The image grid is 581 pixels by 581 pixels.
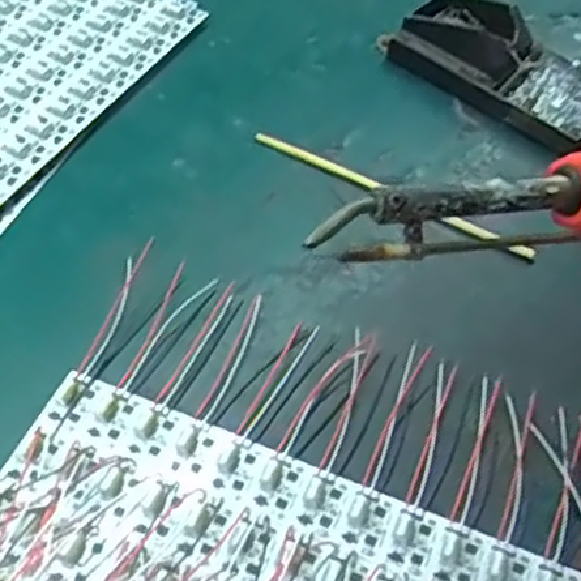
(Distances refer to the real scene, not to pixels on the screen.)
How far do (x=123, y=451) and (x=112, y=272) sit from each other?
4.65 inches

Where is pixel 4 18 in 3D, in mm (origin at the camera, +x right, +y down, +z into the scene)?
(-207, -197, 626)

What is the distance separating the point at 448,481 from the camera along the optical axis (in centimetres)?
43.5

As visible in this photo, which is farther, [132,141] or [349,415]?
[132,141]

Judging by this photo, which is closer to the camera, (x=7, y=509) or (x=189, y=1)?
(x=7, y=509)

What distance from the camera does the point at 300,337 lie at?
483 mm

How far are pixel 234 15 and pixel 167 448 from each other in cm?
38.0

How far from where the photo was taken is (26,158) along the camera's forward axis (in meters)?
0.540

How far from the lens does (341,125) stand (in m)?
0.585

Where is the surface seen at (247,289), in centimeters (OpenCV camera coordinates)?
(-2.5, -0.1, 49.7)

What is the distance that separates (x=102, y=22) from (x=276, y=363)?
318 mm

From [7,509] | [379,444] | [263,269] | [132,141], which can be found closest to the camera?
[7,509]

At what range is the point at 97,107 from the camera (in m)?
0.573

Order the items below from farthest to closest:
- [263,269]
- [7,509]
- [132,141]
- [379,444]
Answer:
[132,141], [263,269], [379,444], [7,509]

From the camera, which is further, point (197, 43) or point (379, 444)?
point (197, 43)

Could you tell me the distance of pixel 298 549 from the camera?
1.317ft

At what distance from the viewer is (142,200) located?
541mm

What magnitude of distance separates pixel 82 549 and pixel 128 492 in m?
0.032

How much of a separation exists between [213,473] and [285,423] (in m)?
0.047

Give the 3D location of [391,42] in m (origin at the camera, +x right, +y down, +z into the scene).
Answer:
(0.075, -0.185, 0.650)

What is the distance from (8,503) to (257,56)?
0.368 metres

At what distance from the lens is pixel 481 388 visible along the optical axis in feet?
1.526

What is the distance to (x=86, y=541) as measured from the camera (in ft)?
1.305
